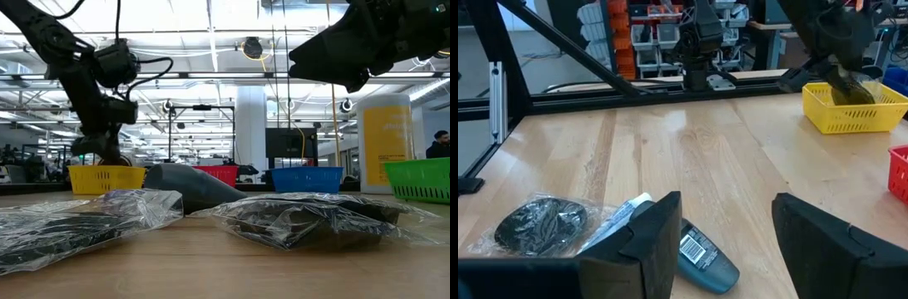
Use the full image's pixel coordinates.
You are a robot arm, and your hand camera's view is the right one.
**Would the dark bottle near x=702, y=256 remain out ahead of the end effector after it moves 2 inches forward? (Y/N)**
Y

**Is the dark bottle near x=702, y=256 left or right of the gripper, and by how much, in inches? Digits only. Count right as positive.**
-0.3

